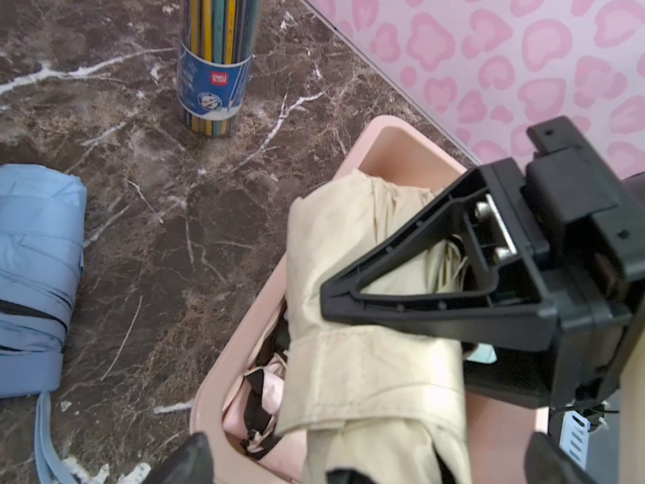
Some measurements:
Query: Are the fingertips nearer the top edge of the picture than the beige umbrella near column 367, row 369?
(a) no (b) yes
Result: a
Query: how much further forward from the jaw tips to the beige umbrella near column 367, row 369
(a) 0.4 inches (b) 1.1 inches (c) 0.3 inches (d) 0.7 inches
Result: b
